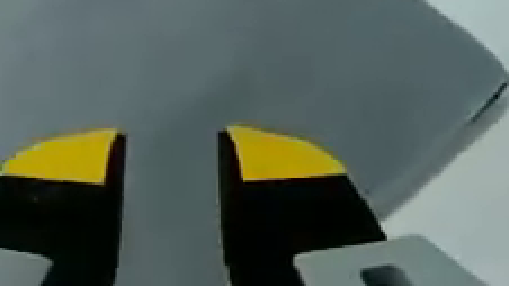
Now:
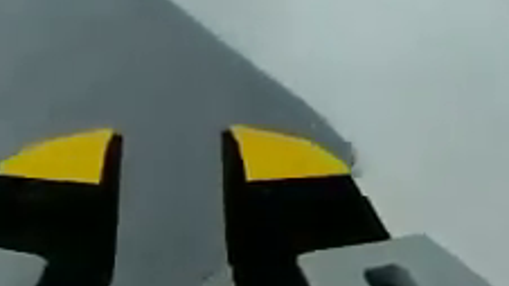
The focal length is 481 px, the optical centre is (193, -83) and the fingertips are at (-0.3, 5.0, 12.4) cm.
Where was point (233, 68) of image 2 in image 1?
[427, 21]
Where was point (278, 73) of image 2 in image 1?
[457, 24]
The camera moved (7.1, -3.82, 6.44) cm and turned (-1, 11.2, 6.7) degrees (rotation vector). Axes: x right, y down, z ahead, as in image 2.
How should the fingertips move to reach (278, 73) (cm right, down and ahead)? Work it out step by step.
Match in image 1: (457, 24)
Lens distortion: noticeable, but triangulation still works here
With the camera's turn undone = (457, 24) rotated by (1, -11.2, -6.7) degrees = (354, -17)
Shift in y = -17 - 73 = -90 px
Pixels from centre = -17 - (-83) = 66 px
Depth = (focal length × move down - pixels from centre × move ahead) / shift = (481 × (-3.82) - 66 × 6.44) / (-90) = (-1837.42 - 425.04) / (-90) = -2262.46 / (-90) = 25.1 cm
Right of the camera ≈ 4.7 cm
Down from the camera ≈ 8.6 cm
Offset = (right, down, depth) - fingertips = (4.7, 8.6, 25.1) - (-0.3, 5.0, 12.4) = (5.0, 3.6, 12.7) cm
Is that point where the fingertips would close? no
